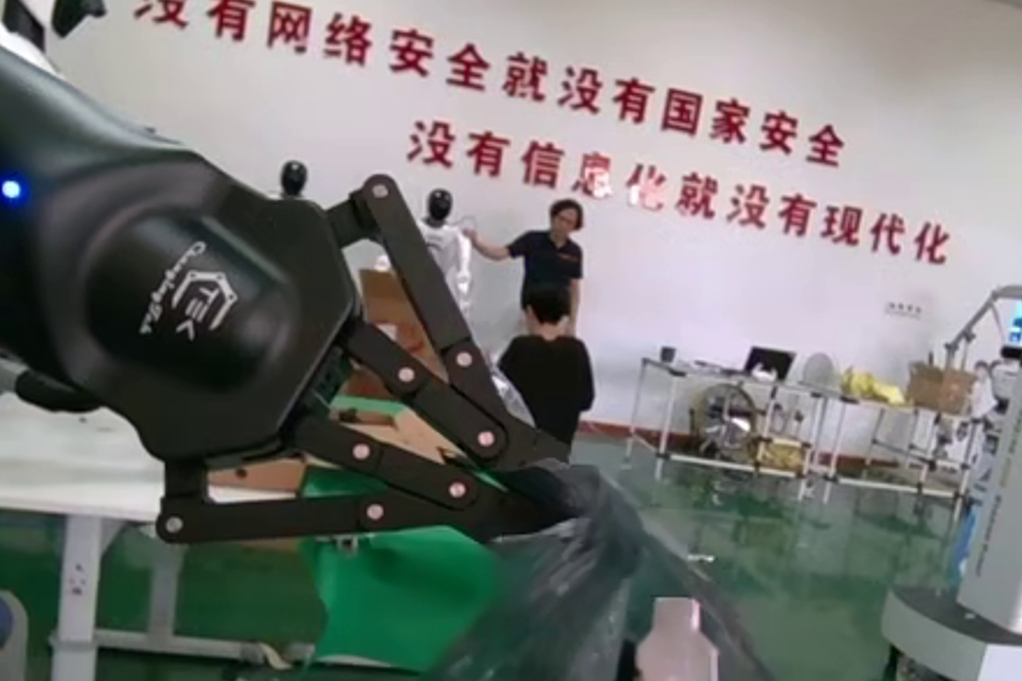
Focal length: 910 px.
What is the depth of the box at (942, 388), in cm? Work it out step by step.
Real span ≈ 32.8 cm
Opposite edges: (912, 382), (968, 395)
Span in pixels = √((968 - 912)² + (395 - 382)²) = 57 px
Depth = focal length · real span / span in pixels = 910 · 32.8 / 57 = 523.6 cm
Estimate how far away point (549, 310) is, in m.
4.131
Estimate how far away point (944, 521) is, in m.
5.122
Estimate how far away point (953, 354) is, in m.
6.017
